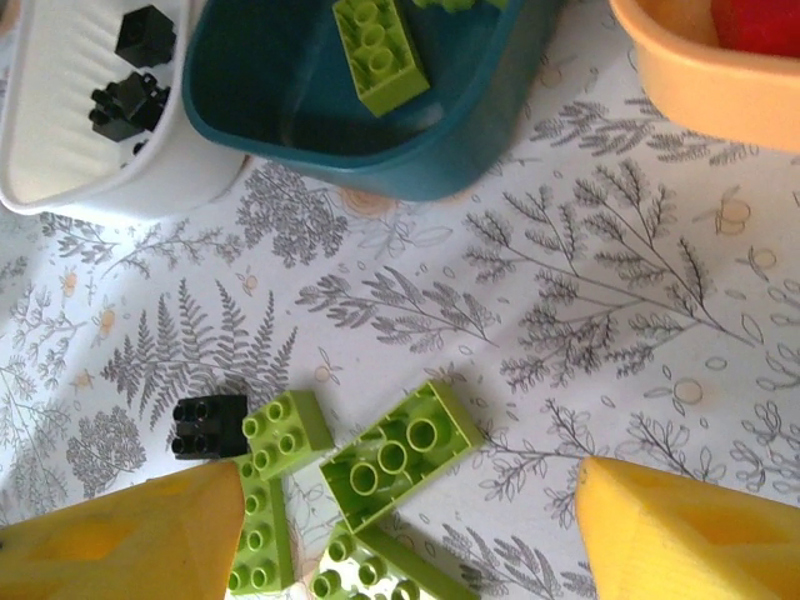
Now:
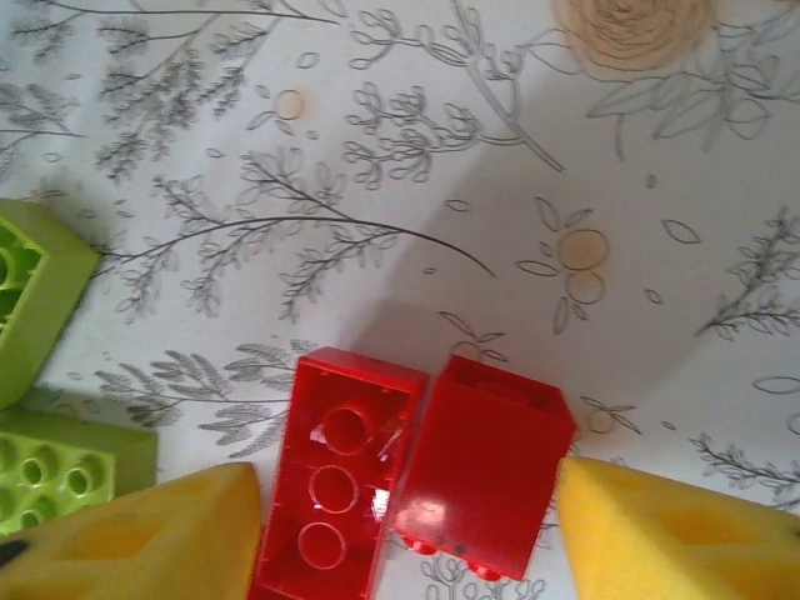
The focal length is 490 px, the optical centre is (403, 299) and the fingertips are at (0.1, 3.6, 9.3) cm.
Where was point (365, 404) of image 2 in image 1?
out of view
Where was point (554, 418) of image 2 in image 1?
out of view
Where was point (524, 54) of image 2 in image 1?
out of view
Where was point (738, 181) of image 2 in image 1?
out of view
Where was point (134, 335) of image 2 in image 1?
[487, 510]
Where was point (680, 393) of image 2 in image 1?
out of view
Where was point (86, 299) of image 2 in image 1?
[458, 466]
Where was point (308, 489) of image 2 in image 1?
out of view
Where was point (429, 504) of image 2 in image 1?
out of view
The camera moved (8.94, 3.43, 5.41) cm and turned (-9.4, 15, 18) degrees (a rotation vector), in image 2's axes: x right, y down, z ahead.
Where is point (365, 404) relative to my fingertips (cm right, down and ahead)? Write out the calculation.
In image 1: out of view, so can't triangulate
Estimated depth: about 12.3 cm
Right of the camera = (x - centre x) * depth / focal length = (365 - 403) * 12.3 / 490 = -1.0 cm
Down from the camera = (y - centre y) * depth / focal length = (404 - 299) * 12.3 / 490 = 2.6 cm
From the fingertips = (right, down, depth) - fingertips = (-1.0, 2.6, 12.3) - (0.1, 3.6, 9.3) = (-1.1, -1.0, 3.0) cm
Would closing now pinch that exact spot? no
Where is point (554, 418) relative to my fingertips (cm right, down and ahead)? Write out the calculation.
In image 1: out of view, so can't triangulate
Estimated depth: about 10.5 cm
Right of the camera = (x - centre x) * depth / focal length = (554 - 403) * 10.5 / 490 = 3.2 cm
Down from the camera = (y - centre y) * depth / focal length = (418 - 299) * 10.5 / 490 = 2.5 cm
From the fingertips = (right, down, depth) - fingertips = (3.2, 2.5, 10.5) - (0.1, 3.6, 9.3) = (3.1, -1.1, 1.2) cm
Would closing now pinch that exact spot? maybe
